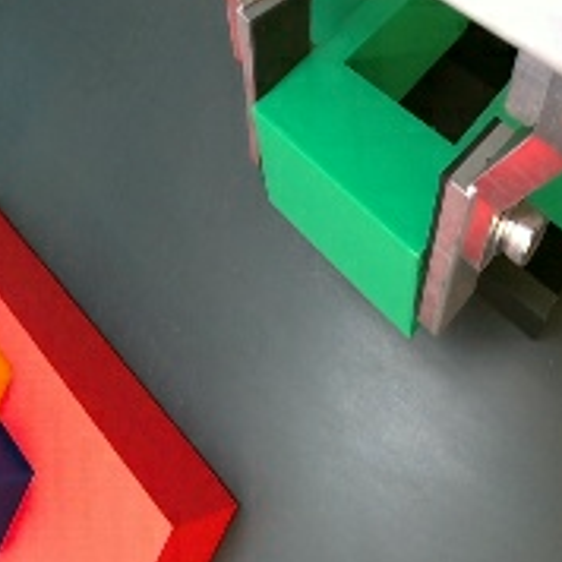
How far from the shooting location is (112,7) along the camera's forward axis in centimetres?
30.8

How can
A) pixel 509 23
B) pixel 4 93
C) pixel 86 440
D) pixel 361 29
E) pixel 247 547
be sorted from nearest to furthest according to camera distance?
pixel 509 23
pixel 361 29
pixel 86 440
pixel 247 547
pixel 4 93

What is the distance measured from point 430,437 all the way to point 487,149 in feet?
0.375

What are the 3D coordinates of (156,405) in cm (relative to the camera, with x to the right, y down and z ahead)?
(-6.2, 4.7, 25.0)

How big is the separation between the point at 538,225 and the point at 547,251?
9.1 cm

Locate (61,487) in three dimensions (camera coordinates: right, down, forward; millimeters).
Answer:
(-89, 63, 205)

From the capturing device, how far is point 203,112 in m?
0.270

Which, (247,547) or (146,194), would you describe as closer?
(247,547)

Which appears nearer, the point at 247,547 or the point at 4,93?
the point at 247,547

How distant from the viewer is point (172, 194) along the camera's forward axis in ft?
0.887

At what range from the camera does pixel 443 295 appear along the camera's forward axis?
5.00 inches

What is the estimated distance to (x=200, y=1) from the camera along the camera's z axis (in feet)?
0.924

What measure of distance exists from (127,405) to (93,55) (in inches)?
6.63

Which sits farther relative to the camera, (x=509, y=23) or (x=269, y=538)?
(x=269, y=538)

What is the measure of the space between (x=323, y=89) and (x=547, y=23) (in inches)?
3.86

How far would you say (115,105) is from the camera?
0.296 m

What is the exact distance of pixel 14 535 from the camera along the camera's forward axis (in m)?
0.211

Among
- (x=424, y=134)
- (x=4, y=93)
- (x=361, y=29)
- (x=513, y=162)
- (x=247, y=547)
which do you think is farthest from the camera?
(x=4, y=93)

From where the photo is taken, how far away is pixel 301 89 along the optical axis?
16.0cm

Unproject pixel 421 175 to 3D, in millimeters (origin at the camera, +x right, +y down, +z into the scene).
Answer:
(40, -22, 138)

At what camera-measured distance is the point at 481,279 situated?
16.8 centimetres

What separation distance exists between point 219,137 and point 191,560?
15.5 cm

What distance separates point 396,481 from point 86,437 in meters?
0.127
